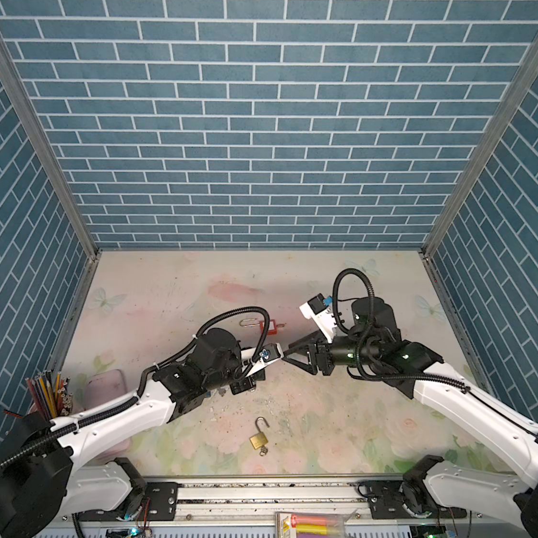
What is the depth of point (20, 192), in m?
0.885
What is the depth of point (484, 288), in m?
0.988
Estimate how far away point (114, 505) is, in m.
0.622
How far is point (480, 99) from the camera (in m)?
0.885
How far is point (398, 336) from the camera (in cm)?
62.0
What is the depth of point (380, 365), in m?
0.592
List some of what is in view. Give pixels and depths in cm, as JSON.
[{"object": "large brass padlock", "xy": [259, 441], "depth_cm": 84.2}]
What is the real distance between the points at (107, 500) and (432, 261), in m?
1.212
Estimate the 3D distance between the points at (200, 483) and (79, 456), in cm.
42.6
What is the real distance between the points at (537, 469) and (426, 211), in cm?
89.3
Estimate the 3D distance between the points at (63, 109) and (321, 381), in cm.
96.4
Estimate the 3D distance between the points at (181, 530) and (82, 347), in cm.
54.1
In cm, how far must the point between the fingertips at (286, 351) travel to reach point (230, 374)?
13.1
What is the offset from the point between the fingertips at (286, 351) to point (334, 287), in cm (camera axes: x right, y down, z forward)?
7.9, -13.7, -9.2
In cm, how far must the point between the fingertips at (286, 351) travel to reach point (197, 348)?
21.1
